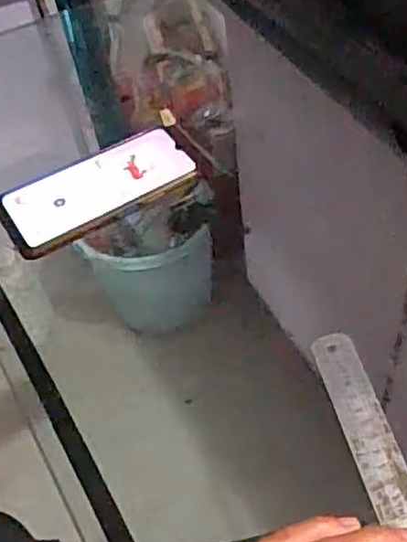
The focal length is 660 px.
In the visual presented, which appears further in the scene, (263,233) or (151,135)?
(263,233)

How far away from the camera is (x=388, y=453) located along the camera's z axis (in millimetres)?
396

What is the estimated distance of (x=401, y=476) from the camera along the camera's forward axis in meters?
0.388

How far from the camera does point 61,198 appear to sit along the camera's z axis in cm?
56.0

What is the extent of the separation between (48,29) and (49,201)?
2.448ft

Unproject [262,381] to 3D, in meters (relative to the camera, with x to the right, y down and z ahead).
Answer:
(0.121, 0.228, 1.341)

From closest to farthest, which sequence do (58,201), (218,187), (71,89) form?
(58,201)
(218,187)
(71,89)

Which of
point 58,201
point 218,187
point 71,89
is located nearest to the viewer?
point 58,201

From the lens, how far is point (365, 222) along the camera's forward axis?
1138 mm

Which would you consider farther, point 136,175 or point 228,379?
point 228,379

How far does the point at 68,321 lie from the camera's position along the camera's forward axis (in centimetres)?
140.2

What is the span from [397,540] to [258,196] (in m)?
0.847

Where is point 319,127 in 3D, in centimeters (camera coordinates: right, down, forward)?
(18.6, -22.7, 104.3)

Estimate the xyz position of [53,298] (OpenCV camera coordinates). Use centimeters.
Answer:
(-30.2, 5.8, 138.6)

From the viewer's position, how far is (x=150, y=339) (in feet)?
4.514

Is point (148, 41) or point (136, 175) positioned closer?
point (136, 175)

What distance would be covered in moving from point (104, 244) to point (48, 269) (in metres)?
0.226

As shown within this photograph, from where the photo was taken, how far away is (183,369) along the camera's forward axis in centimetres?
138.0

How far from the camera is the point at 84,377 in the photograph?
1.435 meters

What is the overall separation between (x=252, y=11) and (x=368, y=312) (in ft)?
2.134

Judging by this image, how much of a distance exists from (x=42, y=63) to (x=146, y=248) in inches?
15.58

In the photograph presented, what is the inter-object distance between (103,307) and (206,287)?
227 mm

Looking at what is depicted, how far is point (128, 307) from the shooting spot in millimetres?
1364
